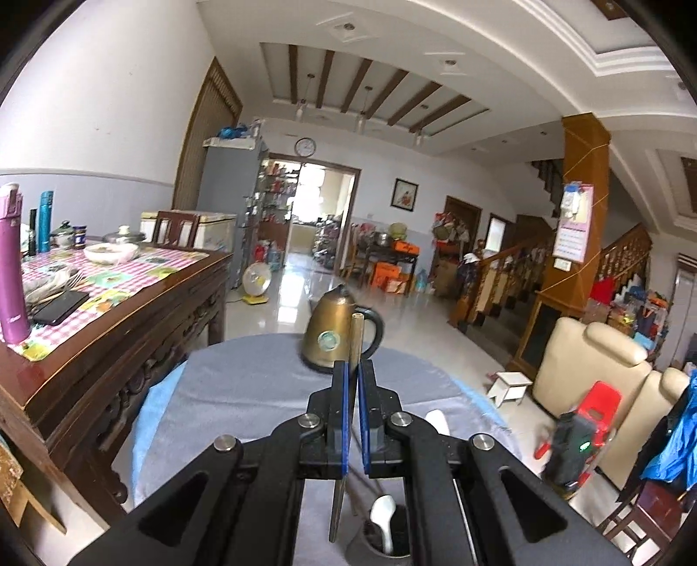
(1) Quick one: depth of the point at (457, 290)? Tell me briefly.
Solution: I'd estimate 459cm.
(2) Tell me the distance from the viewpoint to the point at (231, 188). Tell me briefly.
Solution: Depth: 262cm.
(3) Please tell me the depth of the point at (550, 312) as seen from the camera. Tell me briefly.
Solution: It's roughly 189cm from the lens.
(4) Let me know whether the point at (459, 377) is farther from the camera than 100cm. Yes or no?
Solution: Yes.
